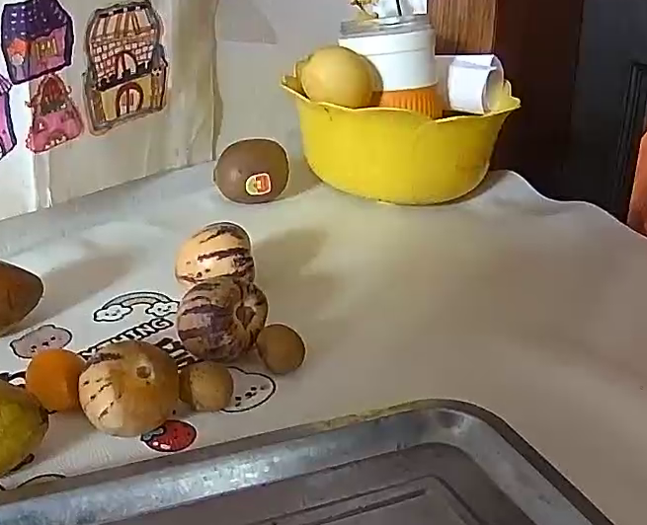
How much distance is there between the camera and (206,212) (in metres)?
0.626

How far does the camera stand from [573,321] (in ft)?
1.613

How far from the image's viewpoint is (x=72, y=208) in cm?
57.7

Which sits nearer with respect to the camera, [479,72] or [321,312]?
[321,312]

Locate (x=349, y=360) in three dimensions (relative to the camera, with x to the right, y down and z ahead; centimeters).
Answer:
(1.5, 5.8, 43.5)

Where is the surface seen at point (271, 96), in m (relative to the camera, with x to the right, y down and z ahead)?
(-0.048, -0.162, 0.705)

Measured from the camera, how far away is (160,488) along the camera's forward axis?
318 mm

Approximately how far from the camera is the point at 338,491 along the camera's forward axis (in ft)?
1.090

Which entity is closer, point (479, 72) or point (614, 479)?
point (614, 479)

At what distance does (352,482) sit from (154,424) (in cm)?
10.1

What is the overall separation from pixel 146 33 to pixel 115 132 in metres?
0.087

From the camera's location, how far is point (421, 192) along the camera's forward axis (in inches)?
24.88

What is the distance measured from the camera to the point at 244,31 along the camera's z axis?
2.167 ft

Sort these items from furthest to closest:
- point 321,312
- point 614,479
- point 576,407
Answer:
1. point 321,312
2. point 576,407
3. point 614,479

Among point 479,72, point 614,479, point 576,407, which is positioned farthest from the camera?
point 479,72

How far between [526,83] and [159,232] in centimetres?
44.0

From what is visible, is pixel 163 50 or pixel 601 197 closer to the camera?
pixel 163 50

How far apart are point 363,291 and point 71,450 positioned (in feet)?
0.777

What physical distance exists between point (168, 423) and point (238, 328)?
6.9 centimetres

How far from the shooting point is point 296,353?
16.27 inches

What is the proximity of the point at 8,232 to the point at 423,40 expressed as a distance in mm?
373

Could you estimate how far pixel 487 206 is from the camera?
664 mm

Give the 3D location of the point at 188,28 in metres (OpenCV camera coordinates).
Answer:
(-0.111, -0.204, 0.604)
